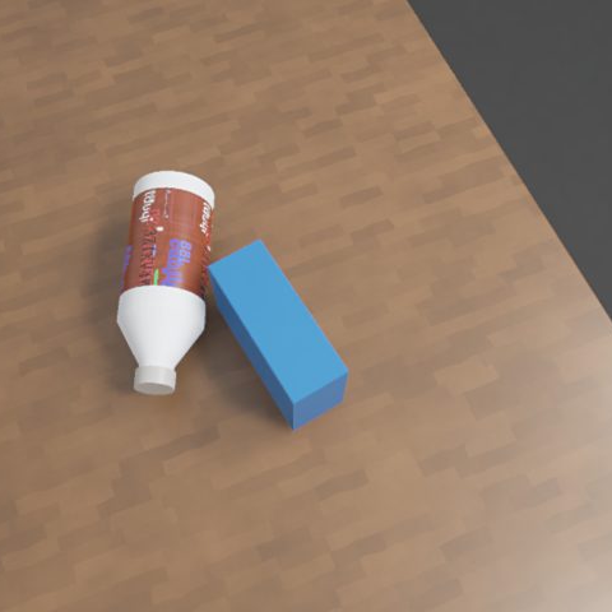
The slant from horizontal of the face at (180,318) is 49°.
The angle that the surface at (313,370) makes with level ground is 0°.
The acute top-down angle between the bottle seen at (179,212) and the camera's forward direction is 1°.
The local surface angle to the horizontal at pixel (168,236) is 11°.
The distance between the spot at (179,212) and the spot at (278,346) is 14 cm.
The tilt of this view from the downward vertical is 24°.
